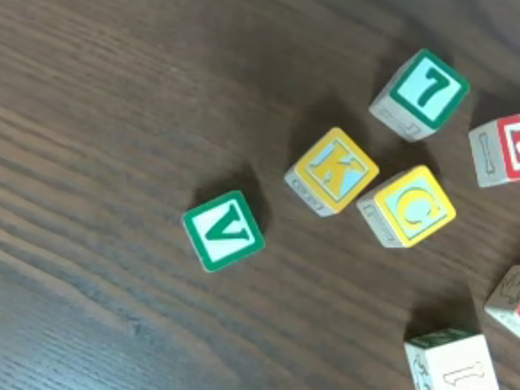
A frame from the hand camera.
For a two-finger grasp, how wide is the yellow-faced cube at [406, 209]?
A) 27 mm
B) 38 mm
B
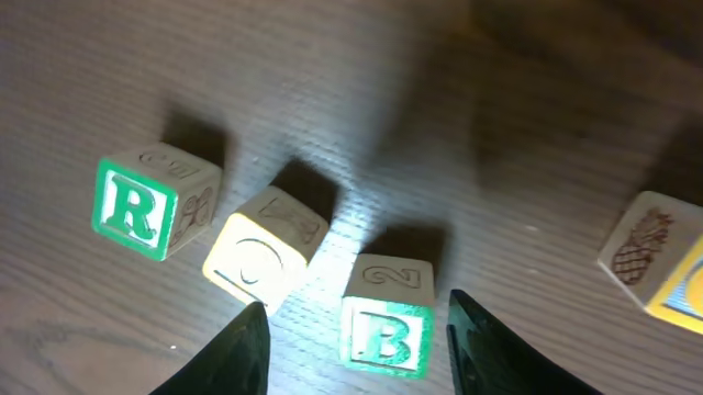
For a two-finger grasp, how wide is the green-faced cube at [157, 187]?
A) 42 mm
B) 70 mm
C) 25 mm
A
